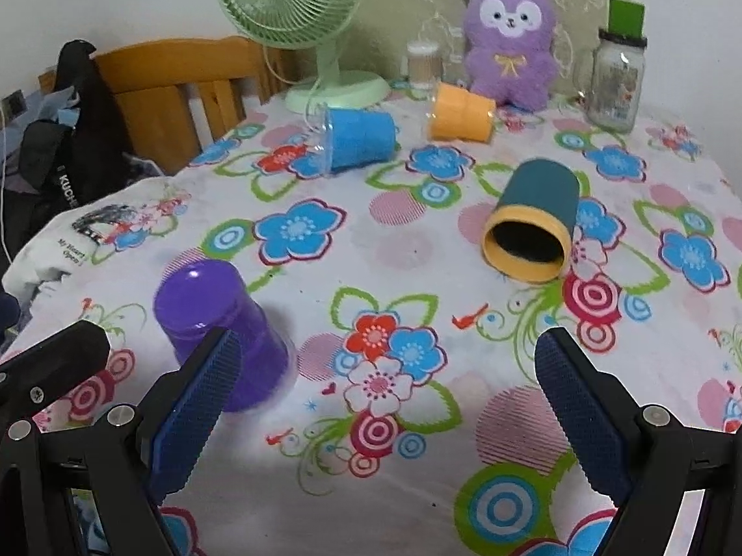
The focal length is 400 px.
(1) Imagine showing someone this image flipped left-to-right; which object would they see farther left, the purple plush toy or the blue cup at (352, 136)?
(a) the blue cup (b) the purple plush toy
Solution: (b) the purple plush toy
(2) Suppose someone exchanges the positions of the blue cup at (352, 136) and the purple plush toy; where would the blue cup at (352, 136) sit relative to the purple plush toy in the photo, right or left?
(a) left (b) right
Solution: (b) right
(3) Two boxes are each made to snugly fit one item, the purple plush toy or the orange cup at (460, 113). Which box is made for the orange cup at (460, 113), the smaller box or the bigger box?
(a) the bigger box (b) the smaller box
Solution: (b) the smaller box
